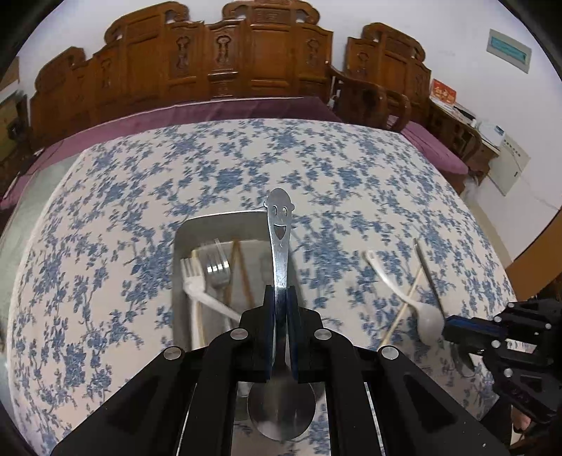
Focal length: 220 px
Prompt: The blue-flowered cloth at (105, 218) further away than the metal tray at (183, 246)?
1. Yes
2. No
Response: 1. Yes

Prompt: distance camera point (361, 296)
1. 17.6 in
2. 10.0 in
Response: 2. 10.0 in

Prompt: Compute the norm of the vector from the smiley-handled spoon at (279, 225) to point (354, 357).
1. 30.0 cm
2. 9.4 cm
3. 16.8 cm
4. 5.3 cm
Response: 2. 9.4 cm

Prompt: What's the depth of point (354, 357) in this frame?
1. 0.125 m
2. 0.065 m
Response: 2. 0.065 m

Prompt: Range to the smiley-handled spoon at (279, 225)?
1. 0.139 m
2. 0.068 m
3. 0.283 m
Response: 1. 0.139 m

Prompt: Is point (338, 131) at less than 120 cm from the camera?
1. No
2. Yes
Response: 2. Yes

